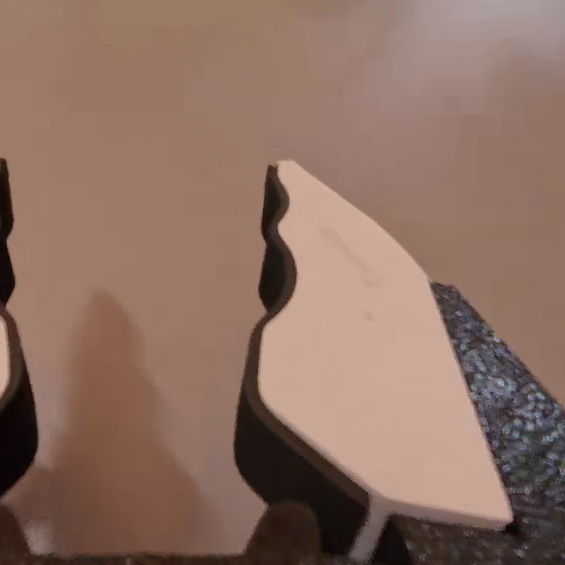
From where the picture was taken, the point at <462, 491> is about 0.072 m away.
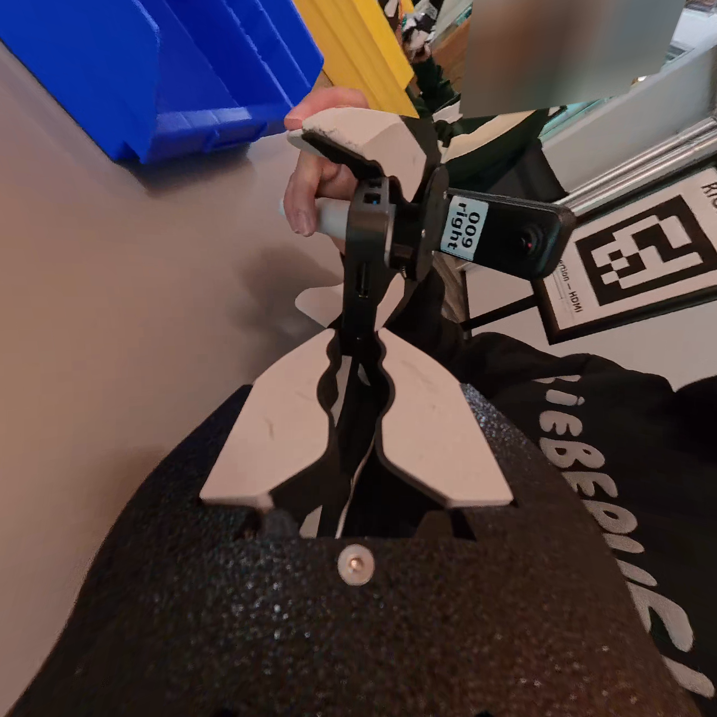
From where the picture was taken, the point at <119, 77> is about 0.167 m away.
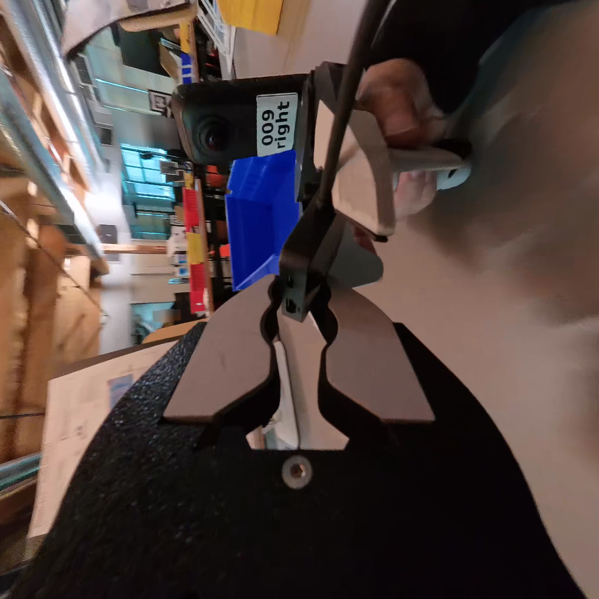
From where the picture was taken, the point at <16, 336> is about 4.059 m away.
